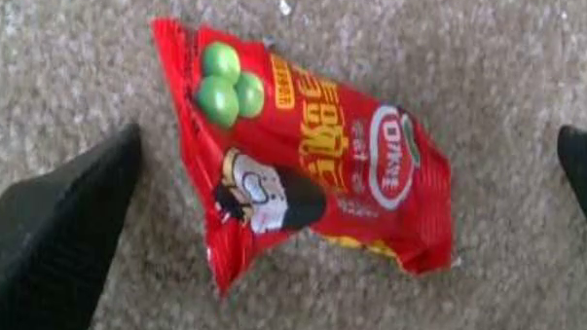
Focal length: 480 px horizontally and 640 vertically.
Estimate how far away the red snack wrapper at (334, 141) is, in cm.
11.6
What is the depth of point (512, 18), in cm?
12.7
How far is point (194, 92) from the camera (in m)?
0.099
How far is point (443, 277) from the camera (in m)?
0.123
